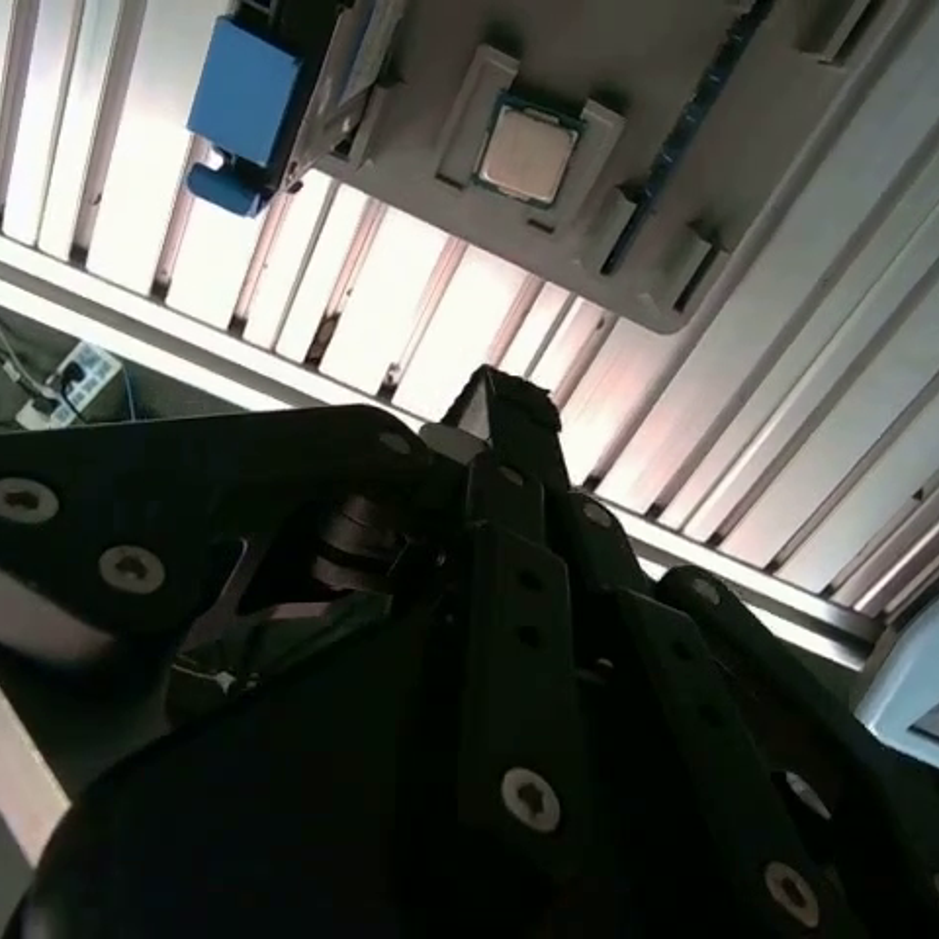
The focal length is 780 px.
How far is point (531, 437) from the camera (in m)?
0.144
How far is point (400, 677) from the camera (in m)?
0.079
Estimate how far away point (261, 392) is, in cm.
39.9
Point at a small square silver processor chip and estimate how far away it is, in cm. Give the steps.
Position in the image: (529, 147)
Edges: (512, 194), (542, 113)
Size in pixels = √((542 − 512)² + (194 − 113)²) = 86 px
Actual size ≈ 3.3 cm
Depth = focal length × actual size / size in pixels = 780 × 3.3 / 86 = 29.9 cm
